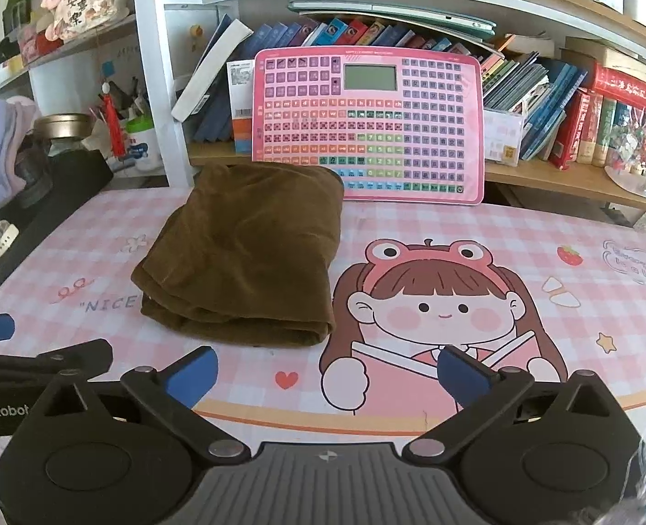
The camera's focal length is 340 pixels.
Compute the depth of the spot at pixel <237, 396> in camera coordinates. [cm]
22.6 cm.
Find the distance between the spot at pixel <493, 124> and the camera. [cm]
42.0 cm.
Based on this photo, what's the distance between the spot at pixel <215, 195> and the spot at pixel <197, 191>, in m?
0.020 m.
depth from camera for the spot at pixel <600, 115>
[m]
0.429 m.
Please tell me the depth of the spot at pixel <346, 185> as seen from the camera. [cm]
43.2 cm.
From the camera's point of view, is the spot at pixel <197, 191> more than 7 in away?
Yep.
